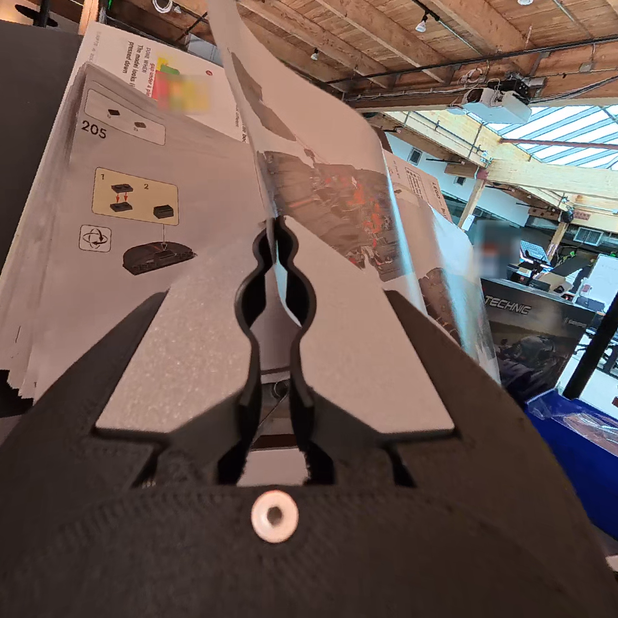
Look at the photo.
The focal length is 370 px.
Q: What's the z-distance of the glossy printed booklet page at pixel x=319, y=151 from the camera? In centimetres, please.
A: 16.6 centimetres
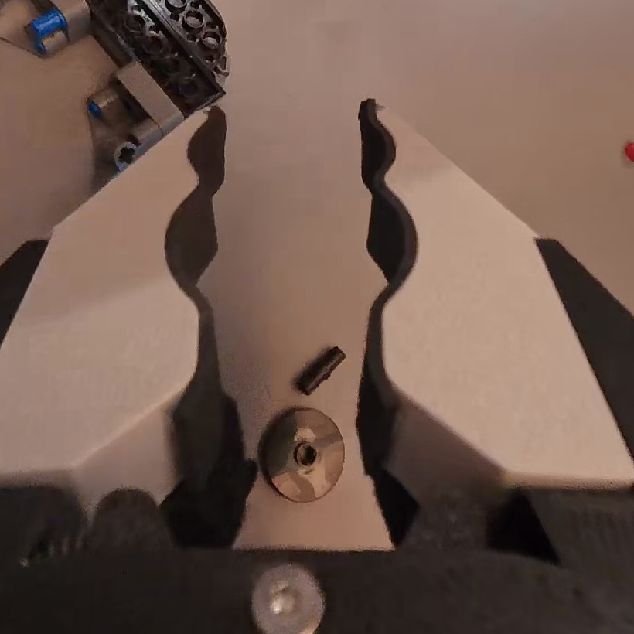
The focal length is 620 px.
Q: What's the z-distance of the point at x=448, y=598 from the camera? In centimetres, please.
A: 5.7 centimetres
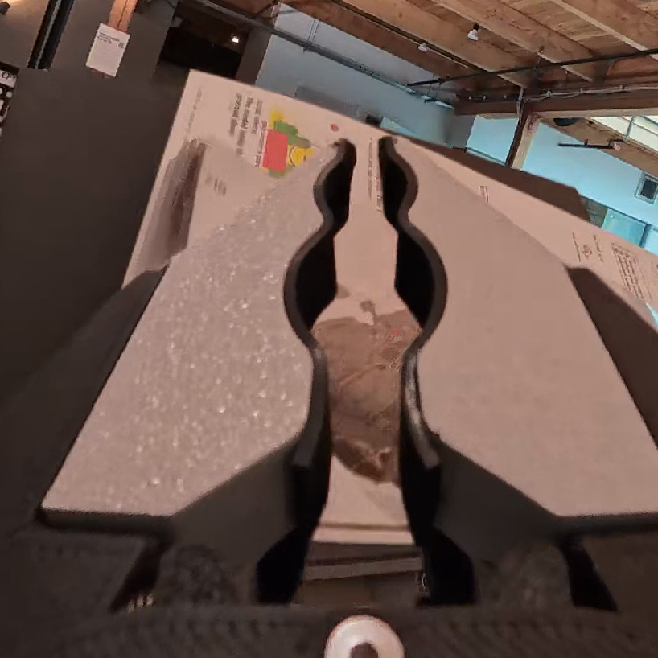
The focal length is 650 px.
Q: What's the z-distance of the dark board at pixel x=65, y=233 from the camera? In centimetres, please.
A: 33.2 centimetres
